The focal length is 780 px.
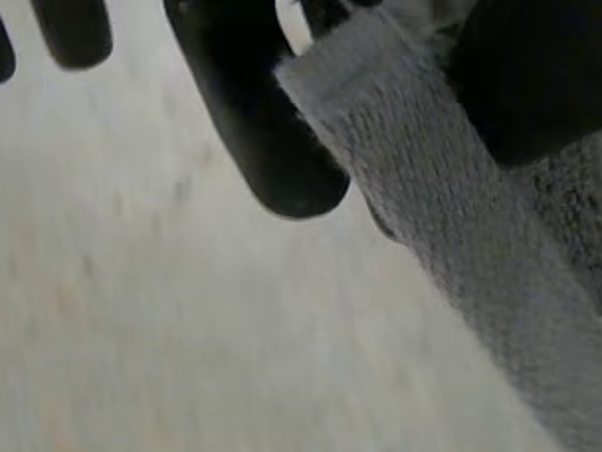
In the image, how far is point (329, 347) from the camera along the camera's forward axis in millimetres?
609

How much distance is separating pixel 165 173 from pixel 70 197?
83 millimetres

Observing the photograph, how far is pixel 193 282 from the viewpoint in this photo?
0.633m

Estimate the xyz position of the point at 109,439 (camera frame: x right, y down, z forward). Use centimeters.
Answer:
(-14.4, 16.1, 57.7)

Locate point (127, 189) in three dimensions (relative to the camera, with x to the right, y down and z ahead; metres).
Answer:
(-0.148, -0.031, 0.671)

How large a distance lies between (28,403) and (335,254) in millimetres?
269

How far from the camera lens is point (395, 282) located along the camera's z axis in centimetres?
63.5

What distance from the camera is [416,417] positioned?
58.5 cm

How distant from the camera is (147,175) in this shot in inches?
26.66

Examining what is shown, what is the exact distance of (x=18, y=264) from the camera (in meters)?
0.640

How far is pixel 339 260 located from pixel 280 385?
0.382 ft

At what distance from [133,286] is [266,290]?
4.24 inches

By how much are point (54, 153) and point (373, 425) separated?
0.360 metres

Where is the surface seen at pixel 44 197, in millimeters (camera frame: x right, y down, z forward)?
(-218, -24, 668)

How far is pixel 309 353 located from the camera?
60.7 centimetres

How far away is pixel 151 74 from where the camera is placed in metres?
0.724

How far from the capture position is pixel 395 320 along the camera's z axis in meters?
0.621
